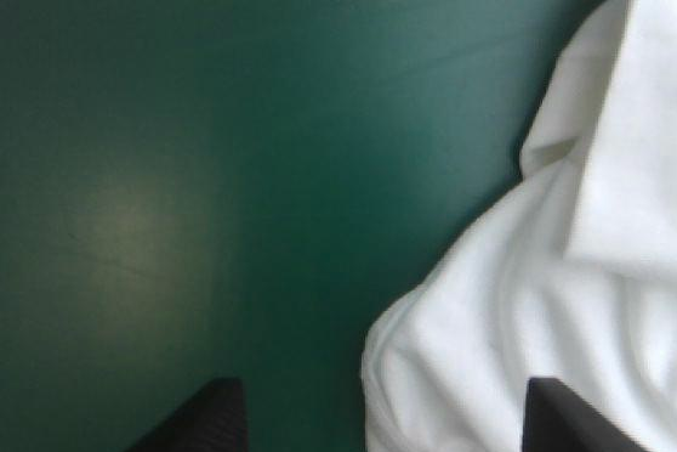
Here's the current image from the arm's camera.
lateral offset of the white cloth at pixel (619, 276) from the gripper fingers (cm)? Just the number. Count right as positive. 6.7
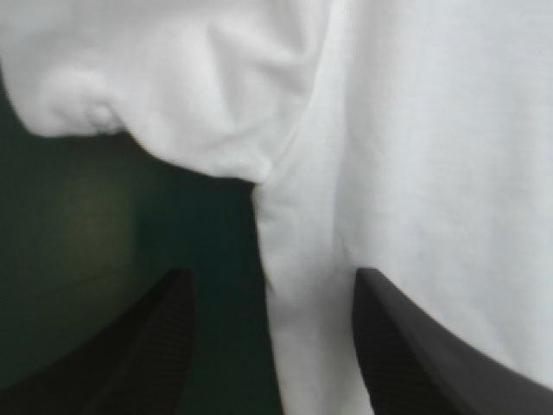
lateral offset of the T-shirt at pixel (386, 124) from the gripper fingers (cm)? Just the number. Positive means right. 3.1
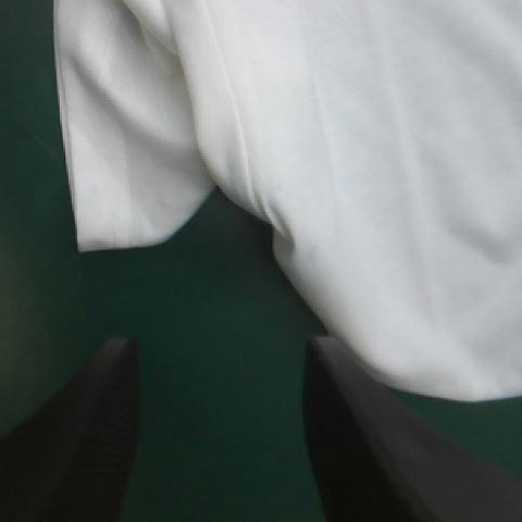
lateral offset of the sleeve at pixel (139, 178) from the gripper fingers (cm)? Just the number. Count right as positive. -3.2
